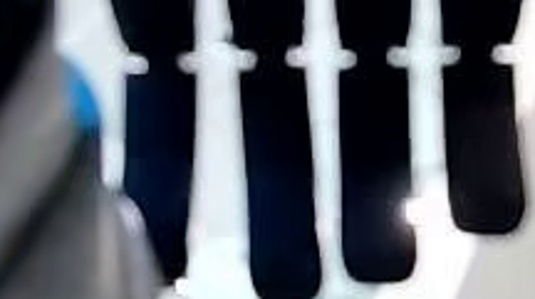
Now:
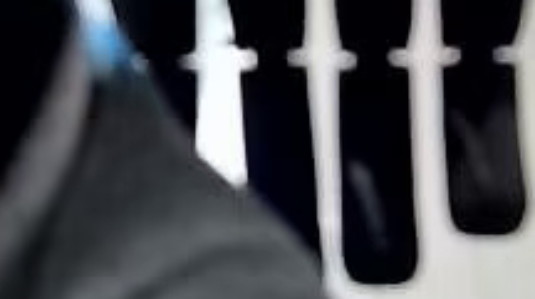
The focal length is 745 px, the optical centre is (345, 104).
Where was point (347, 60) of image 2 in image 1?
moved
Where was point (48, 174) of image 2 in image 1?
moved
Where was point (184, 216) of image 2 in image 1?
moved
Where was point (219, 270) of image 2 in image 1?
moved
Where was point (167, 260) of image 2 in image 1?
moved
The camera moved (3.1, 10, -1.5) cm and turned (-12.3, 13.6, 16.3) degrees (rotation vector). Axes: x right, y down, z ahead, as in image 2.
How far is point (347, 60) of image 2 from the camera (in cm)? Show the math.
In image 1: it moved, so can't triangulate
Estimated depth ≈ 11.5 cm
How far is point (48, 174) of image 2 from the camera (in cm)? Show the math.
In image 1: it moved, so can't triangulate
Estimated depth ≈ 8.3 cm
